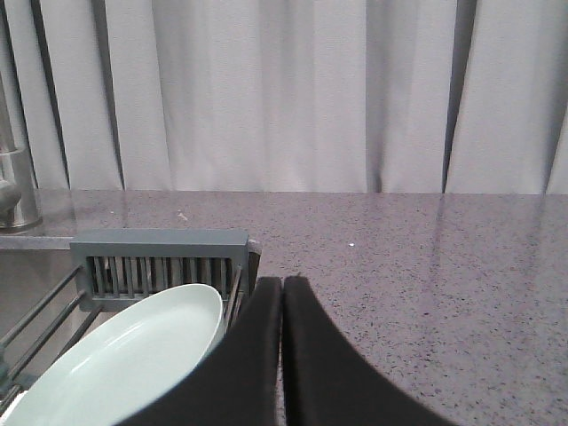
**Locate a plate and estimate the distance from the camera (millimetres).**
(x=115, y=365), 362mm

